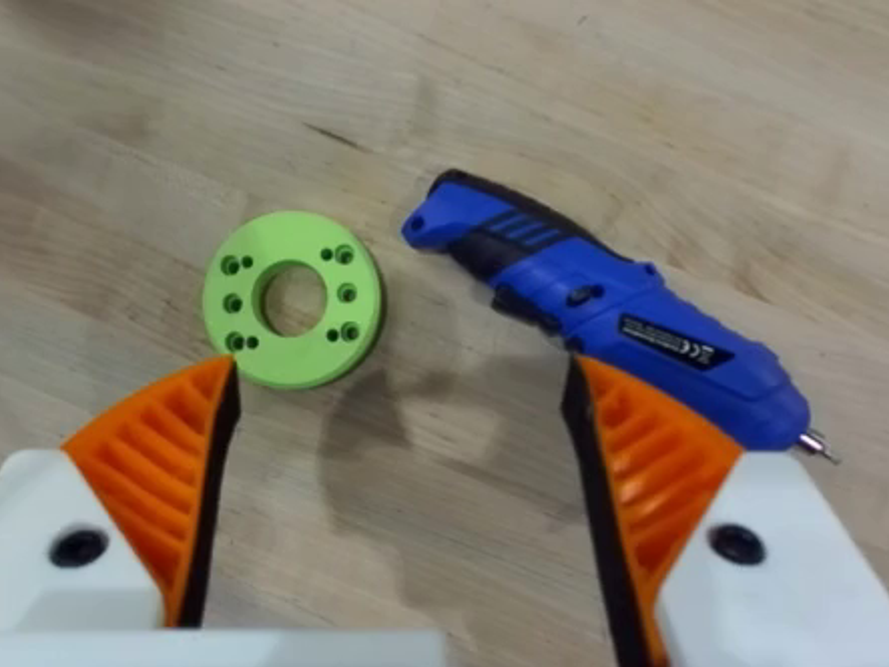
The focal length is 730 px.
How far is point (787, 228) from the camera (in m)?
0.357
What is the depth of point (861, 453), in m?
0.351
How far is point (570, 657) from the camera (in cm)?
35.6
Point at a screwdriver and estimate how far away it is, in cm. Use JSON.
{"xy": [613, 324], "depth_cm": 32.4}
